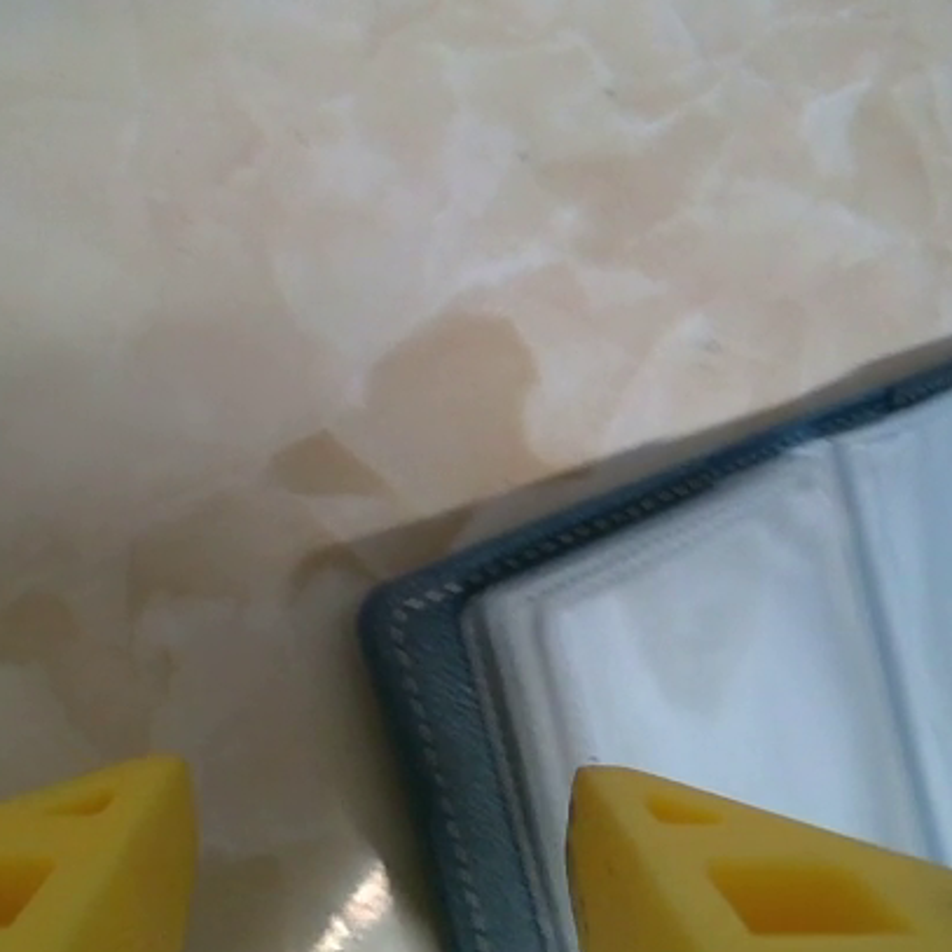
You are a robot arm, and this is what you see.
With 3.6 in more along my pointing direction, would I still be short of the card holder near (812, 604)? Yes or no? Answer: No.
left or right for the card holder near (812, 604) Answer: Right.
